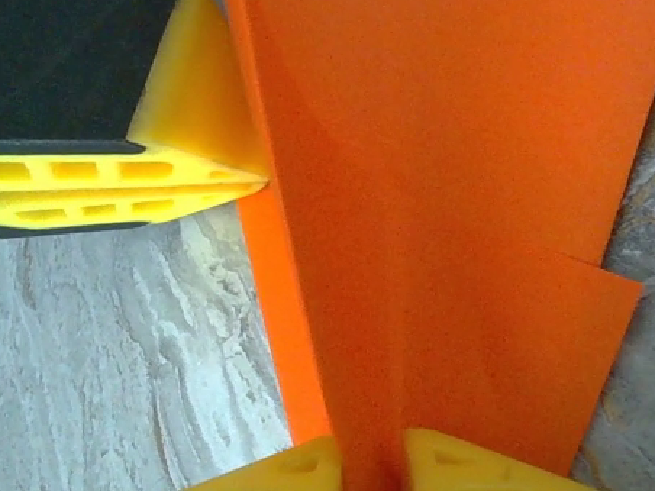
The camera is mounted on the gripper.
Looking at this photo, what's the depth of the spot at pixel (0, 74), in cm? 9.3 centimetres.
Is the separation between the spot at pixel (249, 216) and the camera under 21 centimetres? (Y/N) Y.
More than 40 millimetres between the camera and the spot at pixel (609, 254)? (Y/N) Y.
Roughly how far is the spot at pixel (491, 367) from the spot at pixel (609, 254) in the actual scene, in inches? 1.0 inches.
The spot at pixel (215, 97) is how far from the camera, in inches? 4.3 inches.
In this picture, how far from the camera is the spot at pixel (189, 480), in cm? 13.8 centimetres.
